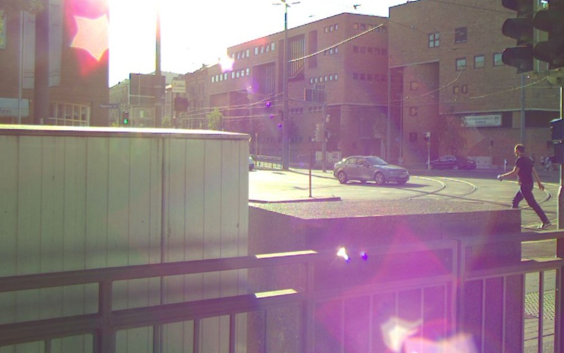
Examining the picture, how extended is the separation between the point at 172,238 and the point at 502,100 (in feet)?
200

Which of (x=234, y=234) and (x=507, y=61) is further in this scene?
(x=234, y=234)

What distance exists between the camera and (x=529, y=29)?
5.08 metres

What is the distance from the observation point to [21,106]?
83.8 feet

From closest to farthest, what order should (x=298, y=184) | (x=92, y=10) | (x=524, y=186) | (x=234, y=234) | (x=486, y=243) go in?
(x=486, y=243)
(x=234, y=234)
(x=524, y=186)
(x=298, y=184)
(x=92, y=10)

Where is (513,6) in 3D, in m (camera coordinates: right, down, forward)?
(2.22, -1.56, 5.20)

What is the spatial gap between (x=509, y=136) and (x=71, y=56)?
51.0 m

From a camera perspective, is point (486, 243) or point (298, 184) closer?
point (486, 243)

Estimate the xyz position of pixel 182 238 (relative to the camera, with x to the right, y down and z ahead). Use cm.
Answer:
(-171, 101, 966)

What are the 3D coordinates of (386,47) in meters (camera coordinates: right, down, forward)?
(14.58, -17.35, 76.43)

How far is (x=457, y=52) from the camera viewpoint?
67428 mm

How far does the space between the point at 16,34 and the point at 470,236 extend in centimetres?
1889

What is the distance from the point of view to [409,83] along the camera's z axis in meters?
77.9

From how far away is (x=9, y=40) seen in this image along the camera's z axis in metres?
25.5

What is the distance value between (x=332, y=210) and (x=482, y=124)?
185 ft

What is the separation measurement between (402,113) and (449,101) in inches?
310

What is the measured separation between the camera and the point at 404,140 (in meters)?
74.6

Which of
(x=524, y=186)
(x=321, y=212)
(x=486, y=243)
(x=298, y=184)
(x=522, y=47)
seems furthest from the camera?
(x=298, y=184)

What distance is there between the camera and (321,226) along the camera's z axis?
1127 centimetres

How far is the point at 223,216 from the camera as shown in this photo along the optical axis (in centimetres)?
1252

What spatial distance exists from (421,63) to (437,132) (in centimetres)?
1292

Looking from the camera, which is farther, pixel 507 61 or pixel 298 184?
pixel 298 184

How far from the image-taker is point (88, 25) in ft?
88.8
